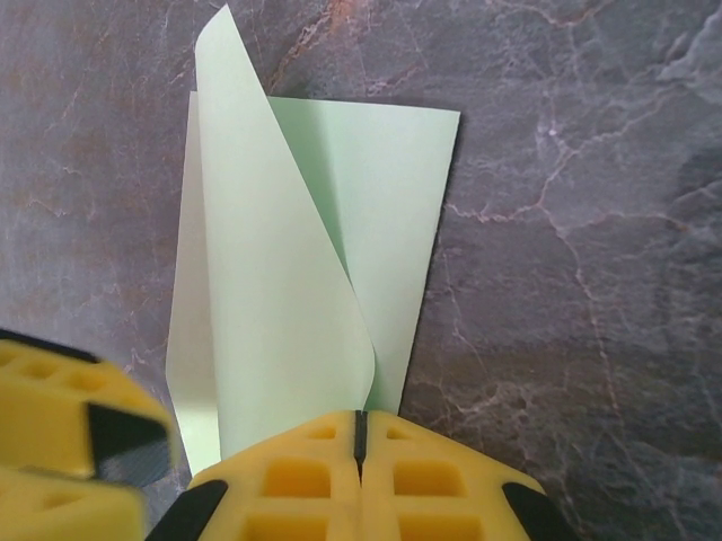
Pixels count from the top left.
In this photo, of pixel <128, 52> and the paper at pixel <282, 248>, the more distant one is pixel <128, 52>.
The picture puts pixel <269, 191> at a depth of ten centimetres.
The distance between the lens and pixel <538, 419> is seven centimetres.
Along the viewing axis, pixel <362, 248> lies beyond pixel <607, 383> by three centimetres.
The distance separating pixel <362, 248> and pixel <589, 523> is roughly six centimetres.
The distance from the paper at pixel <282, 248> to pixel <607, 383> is seven centimetres.
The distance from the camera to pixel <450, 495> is seven centimetres.
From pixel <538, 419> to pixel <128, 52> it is eighteen centimetres.
